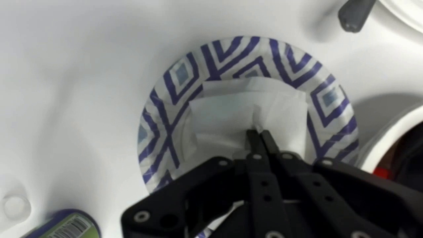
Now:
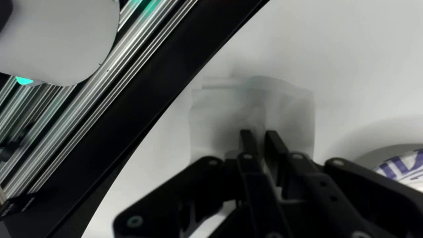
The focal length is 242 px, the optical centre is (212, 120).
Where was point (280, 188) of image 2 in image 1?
on the gripper
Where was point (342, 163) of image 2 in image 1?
on the gripper
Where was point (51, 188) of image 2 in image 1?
out of view
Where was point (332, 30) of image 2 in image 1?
out of view
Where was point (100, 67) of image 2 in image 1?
out of view
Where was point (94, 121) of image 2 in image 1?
out of view
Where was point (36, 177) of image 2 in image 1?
out of view
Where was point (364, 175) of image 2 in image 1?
on the gripper
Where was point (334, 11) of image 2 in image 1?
out of view
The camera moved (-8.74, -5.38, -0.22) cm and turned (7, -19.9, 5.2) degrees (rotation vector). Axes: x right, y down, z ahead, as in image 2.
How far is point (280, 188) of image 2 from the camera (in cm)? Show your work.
In image 1: it moves with the camera, so can't triangulate
Estimated depth ≈ 13.7 cm
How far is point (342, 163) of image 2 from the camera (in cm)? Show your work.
In image 1: it moves with the camera, so can't triangulate
Estimated depth ≈ 11.9 cm
